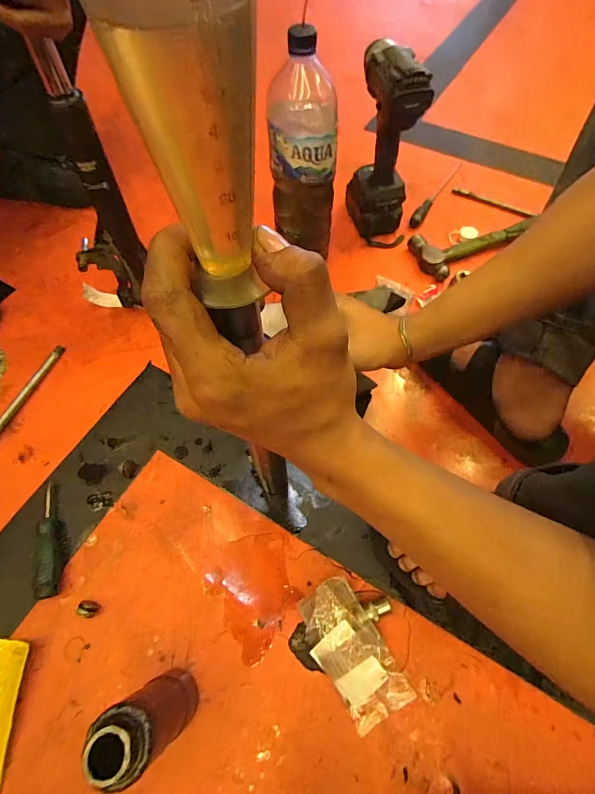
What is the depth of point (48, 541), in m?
0.45
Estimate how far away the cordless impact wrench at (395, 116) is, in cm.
61.5
